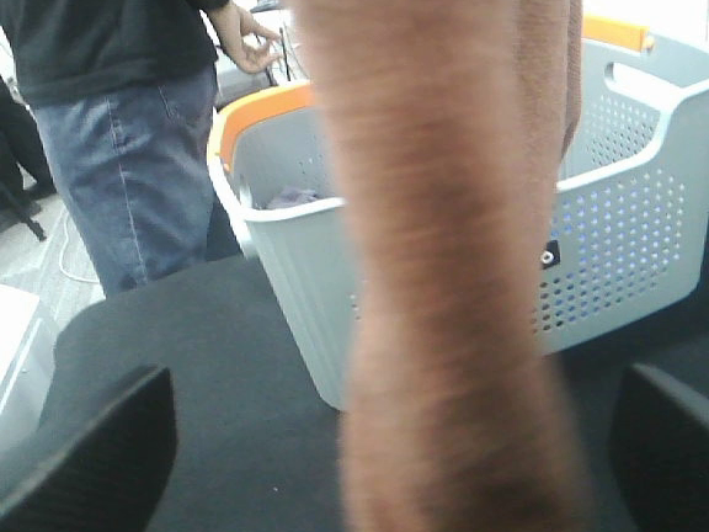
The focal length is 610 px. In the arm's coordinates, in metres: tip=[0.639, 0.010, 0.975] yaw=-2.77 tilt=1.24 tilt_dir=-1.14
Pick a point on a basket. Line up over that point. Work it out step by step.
Basket: pixel (640, 223)
Where the gripper would land: below the image
Gap right in the image ~ 0.127 m
Gap up in the image ~ 0.217 m
Image right, in the arm's axes = (cos(yaw), sin(yaw)) = (cos(-2.77), sin(-2.77)) = (-0.932, -0.363)
Image up, in the arm's axes = (-sin(yaw), cos(yaw)) = (0.363, -0.932)
Move = gap right * image right + gap up * image up = 0.127 * (-0.932, -0.363) + 0.217 * (0.363, -0.932) = (-0.040, -0.248) m
New position = tip + move = (0.639, 0.010) + (-0.040, -0.248) = (0.599, -0.238) m
Length of the move = sqrt((-0.040)**2 + (-0.248)**2) = 0.251 m
Lined up before moving (within 0.02 m)? 0.251 >= 0.02, so no
